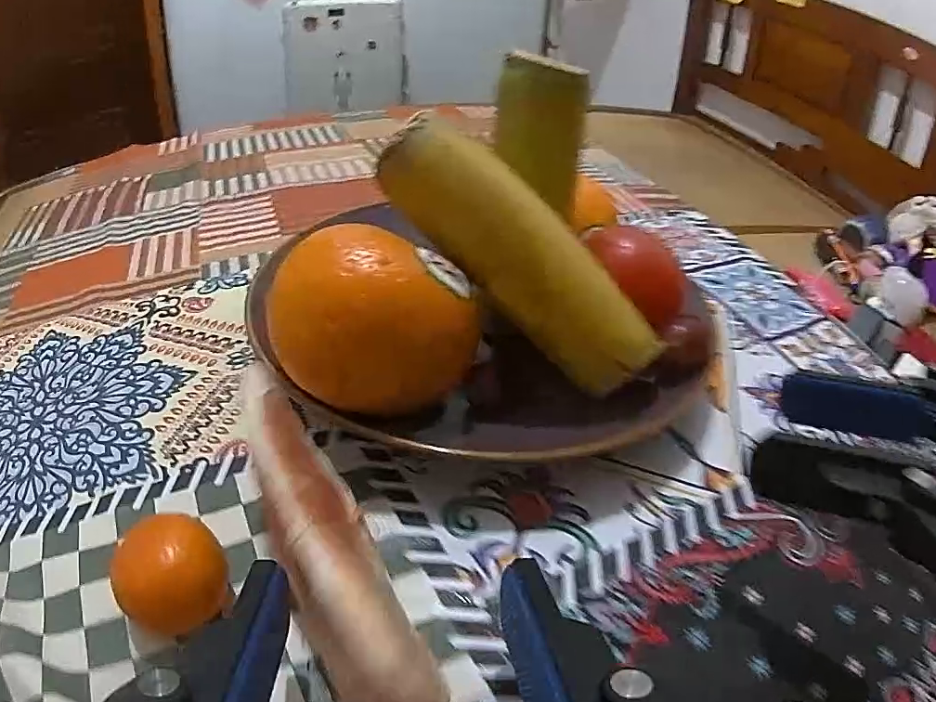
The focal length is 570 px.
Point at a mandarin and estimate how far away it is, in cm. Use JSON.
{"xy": [373, 318], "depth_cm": 15.1}
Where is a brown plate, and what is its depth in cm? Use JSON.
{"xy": [538, 415], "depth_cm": 18.5}
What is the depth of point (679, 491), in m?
0.179
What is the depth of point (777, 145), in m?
1.118
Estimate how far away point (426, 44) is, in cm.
177.3
